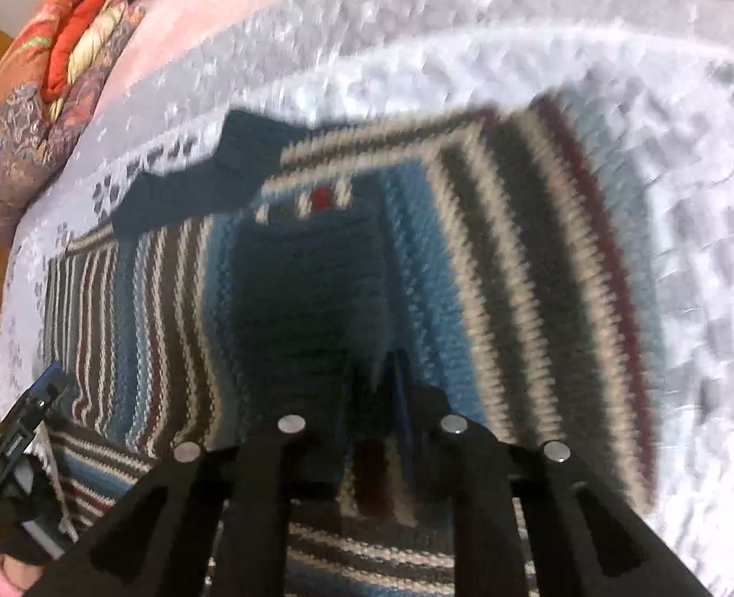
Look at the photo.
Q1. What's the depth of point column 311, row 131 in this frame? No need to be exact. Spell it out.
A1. seventeen centimetres

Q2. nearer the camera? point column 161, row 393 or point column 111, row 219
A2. point column 161, row 393

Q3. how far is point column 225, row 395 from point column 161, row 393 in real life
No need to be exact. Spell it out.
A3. six centimetres

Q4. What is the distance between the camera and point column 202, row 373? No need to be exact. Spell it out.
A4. sixteen centimetres

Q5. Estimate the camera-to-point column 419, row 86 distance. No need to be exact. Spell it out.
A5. seventeen centimetres

